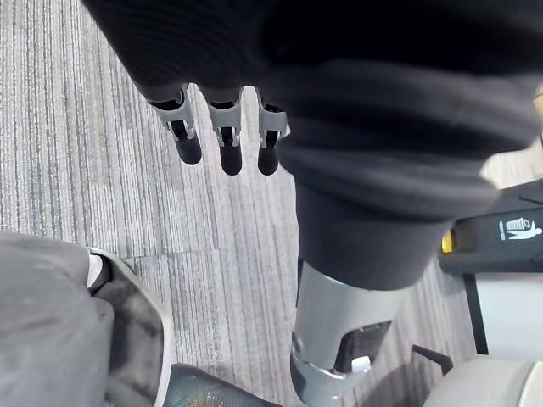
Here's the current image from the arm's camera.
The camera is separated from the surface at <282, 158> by 6.4 centimeters.
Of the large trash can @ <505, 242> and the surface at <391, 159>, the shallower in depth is the surface at <391, 159>.
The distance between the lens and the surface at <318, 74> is 4.8 centimeters.
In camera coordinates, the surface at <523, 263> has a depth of 89.6 centimeters.
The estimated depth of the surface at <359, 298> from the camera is 6.9 centimeters.
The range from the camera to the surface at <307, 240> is 6.9 centimeters.
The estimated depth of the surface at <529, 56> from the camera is 3.8 centimeters.
